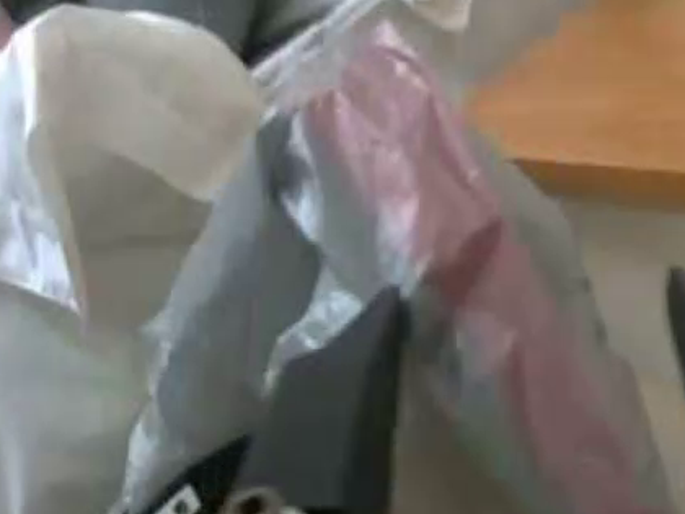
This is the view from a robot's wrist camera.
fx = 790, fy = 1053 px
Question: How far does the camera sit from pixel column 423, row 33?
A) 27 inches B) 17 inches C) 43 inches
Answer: A) 27 inches

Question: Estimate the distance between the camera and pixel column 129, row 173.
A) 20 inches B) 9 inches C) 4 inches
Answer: A) 20 inches

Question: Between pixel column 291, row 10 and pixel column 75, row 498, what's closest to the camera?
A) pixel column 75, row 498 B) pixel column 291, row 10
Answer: A) pixel column 75, row 498

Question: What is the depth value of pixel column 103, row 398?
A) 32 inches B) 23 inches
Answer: B) 23 inches

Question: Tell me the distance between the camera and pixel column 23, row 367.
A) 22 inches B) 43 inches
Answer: A) 22 inches

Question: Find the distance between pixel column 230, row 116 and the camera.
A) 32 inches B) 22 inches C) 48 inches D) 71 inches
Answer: B) 22 inches

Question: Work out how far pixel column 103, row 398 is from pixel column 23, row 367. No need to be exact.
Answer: 2 inches.

